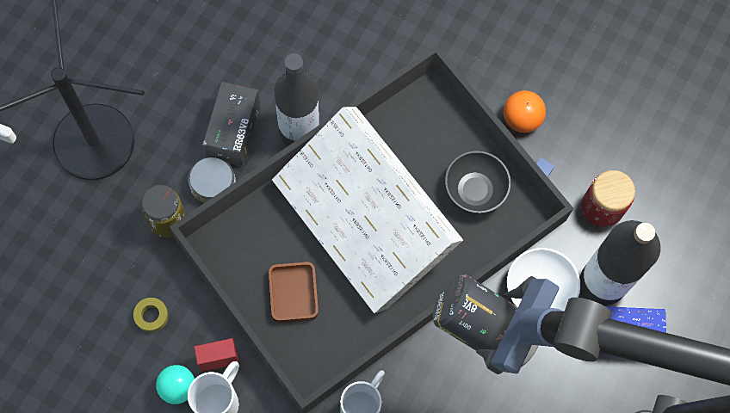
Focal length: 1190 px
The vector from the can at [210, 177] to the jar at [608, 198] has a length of 0.72 m.
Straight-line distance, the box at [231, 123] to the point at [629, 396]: 0.86 m.
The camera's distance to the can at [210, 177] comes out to 2.18 m.
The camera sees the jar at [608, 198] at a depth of 2.11 m.
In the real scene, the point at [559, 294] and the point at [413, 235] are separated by 0.31 m, point to point.
